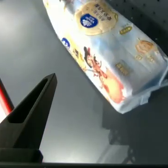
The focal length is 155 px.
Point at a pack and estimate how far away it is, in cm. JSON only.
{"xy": [108, 55], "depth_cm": 18.2}
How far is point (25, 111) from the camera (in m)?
0.09
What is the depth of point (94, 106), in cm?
26.5
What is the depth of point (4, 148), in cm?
6.5
